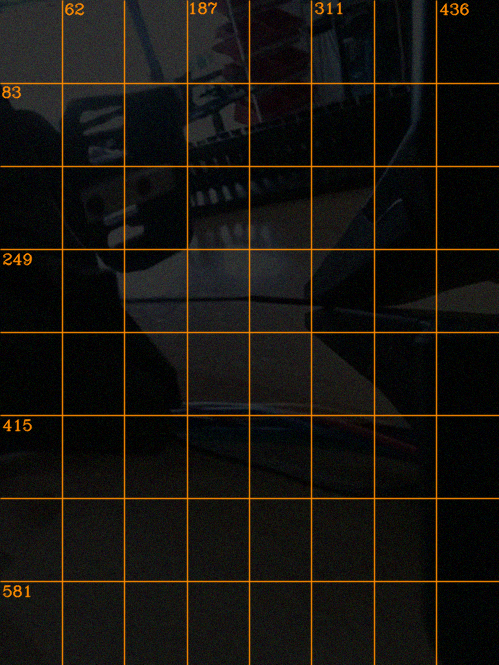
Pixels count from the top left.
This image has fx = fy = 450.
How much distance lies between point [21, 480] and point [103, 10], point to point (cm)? Approximately 390.3cm.
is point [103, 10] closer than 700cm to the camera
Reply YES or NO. YES.
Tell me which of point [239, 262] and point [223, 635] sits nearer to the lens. Point [223, 635].
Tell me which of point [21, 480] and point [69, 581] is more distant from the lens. Point [21, 480].
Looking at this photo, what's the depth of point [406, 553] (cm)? Approximately 10.6cm.
